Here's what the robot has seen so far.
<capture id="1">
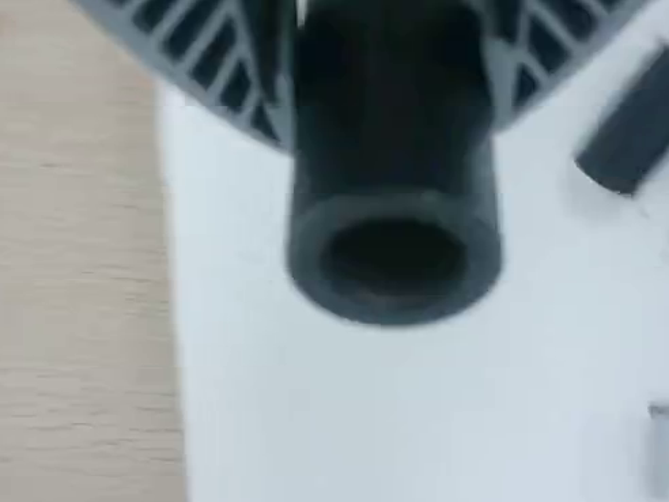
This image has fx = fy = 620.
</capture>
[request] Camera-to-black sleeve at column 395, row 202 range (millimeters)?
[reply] 98 millimeters
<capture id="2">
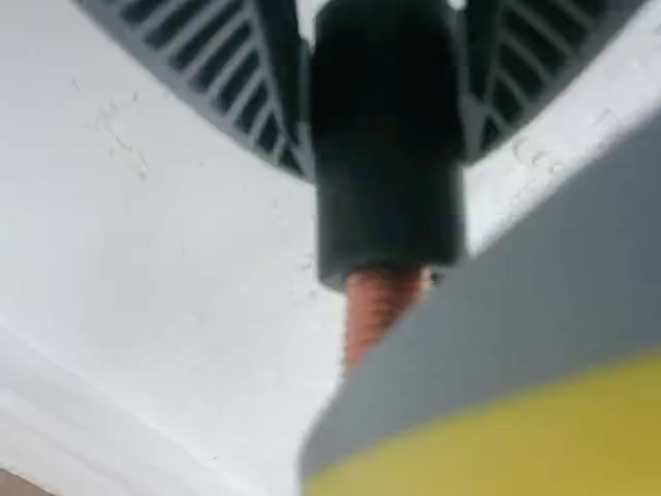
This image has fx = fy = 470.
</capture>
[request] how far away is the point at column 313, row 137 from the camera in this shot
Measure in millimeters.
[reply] 115 millimeters
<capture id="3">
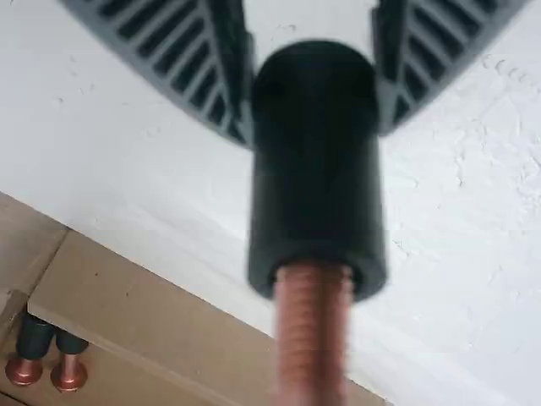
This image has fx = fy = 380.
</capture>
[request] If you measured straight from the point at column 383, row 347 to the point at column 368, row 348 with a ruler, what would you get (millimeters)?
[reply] 10 millimeters
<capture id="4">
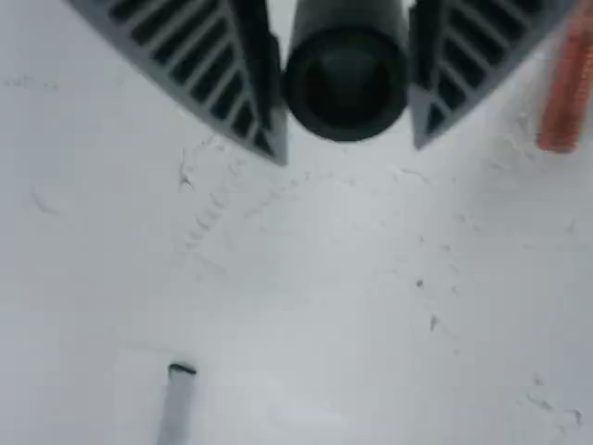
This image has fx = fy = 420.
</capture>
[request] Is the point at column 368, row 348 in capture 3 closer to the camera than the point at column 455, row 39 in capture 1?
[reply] no
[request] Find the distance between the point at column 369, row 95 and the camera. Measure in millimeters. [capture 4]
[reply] 74 millimeters
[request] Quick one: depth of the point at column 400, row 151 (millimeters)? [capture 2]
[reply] 102 millimeters
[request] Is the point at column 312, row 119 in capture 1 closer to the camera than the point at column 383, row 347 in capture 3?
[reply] yes
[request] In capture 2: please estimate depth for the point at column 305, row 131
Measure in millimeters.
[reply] 115 millimeters
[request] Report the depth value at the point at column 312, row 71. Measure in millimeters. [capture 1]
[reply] 115 millimeters
